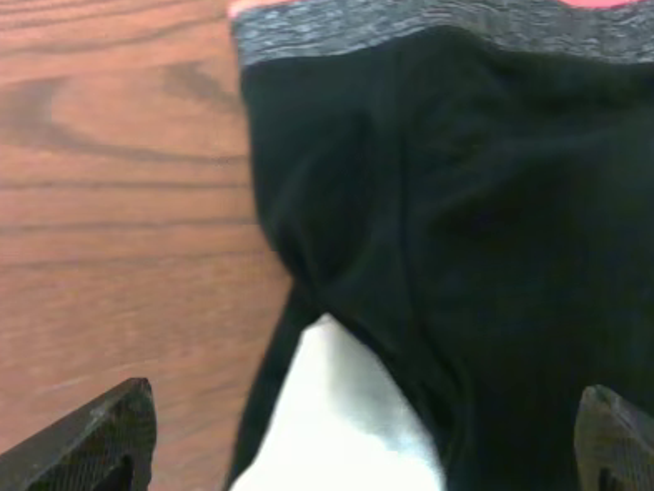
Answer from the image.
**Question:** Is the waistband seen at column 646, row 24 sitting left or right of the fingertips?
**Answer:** My answer: right.

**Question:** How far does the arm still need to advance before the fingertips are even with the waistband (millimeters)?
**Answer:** Something like 187 mm.

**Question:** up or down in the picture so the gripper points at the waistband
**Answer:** Shift up, then it points at the waistband.

